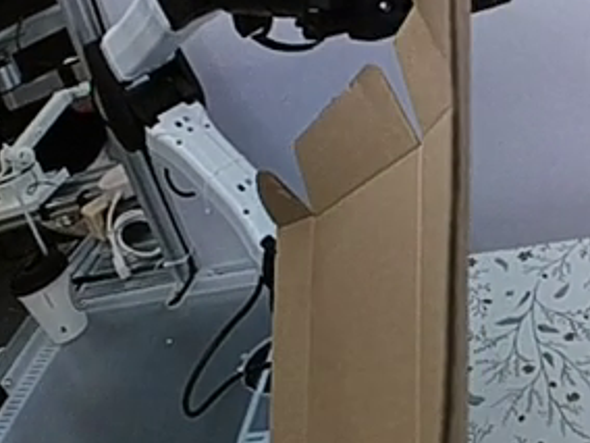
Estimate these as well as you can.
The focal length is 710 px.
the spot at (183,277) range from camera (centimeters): 95.2
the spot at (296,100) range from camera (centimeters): 81.4
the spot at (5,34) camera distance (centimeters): 93.6
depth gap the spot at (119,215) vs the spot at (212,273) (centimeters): 14.5
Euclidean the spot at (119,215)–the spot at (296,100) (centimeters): 41.6
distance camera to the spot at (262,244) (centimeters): 63.4
